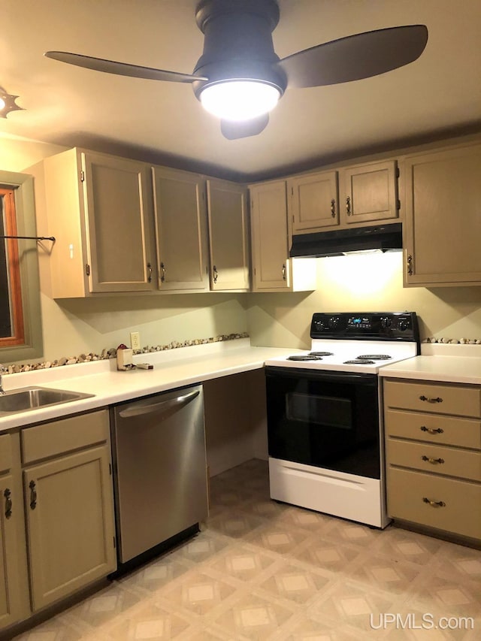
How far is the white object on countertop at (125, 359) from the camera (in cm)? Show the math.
Opposite edges: (124, 348), (124, 370)
Physical size: about 13.7 cm
Size in pixels = 370 - 348 = 22 px
Focal length: about 500 px
Distance from the camera = focal length * physical size / size in pixels = 500 * 13.7 / 22 = 311.4 cm
